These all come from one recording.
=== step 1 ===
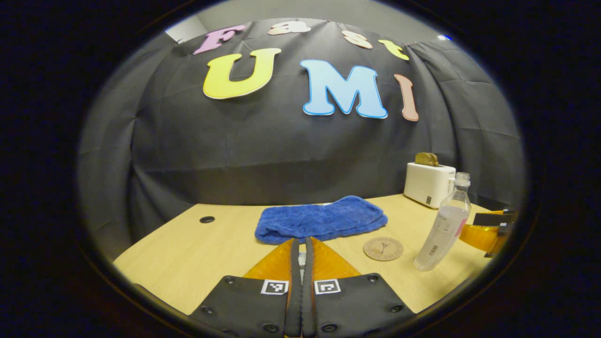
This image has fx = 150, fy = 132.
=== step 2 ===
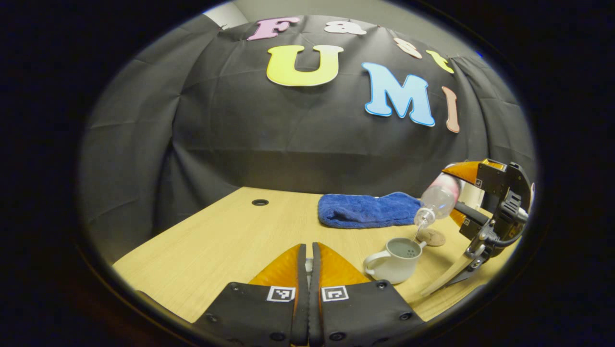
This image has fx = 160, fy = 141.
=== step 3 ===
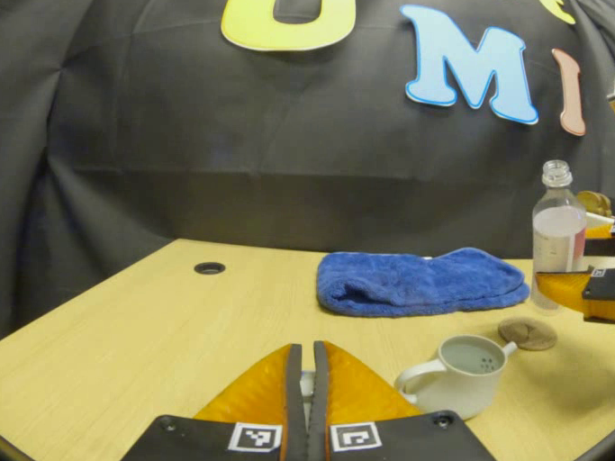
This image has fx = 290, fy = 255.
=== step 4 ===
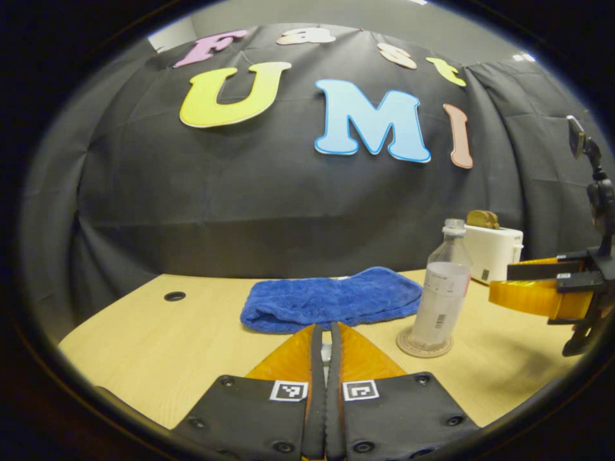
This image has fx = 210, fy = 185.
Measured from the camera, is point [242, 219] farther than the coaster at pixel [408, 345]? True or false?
true
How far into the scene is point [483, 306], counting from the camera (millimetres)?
288mm
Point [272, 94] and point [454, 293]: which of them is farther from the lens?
point [272, 94]
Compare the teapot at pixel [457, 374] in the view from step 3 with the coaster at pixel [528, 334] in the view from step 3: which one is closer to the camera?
the teapot
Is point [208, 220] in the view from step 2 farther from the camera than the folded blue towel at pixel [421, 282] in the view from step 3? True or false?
false
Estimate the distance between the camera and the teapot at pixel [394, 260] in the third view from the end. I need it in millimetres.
163mm
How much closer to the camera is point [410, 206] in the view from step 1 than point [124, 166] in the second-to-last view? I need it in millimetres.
101mm
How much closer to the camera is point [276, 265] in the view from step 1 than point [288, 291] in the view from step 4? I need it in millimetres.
331mm
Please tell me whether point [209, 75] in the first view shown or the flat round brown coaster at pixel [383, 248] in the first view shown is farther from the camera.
point [209, 75] in the first view shown
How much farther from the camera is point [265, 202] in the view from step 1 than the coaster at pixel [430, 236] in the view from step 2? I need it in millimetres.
312mm
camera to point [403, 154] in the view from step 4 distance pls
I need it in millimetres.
547mm
